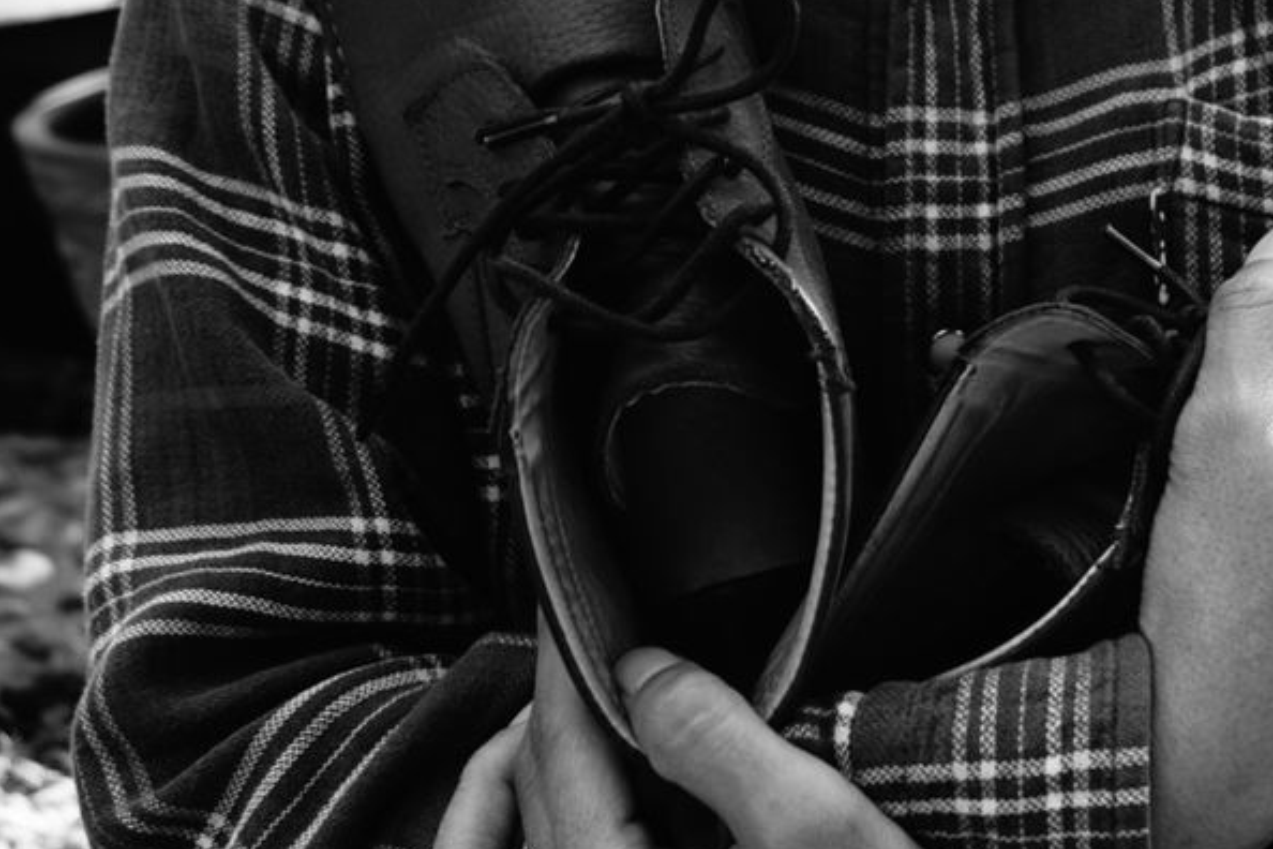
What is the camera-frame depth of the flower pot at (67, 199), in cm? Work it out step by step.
Opposite edges: (87, 70), (92, 331)
True size across the view ≈ 38.4 cm
Size in pixels = √((92 - 87)² + (331 - 70)²) = 261 px
Focal length ≈ 2730 px
Distance from the camera = focal length × true size / size in pixels = 2730 × 38.4 / 261 = 401.7 cm
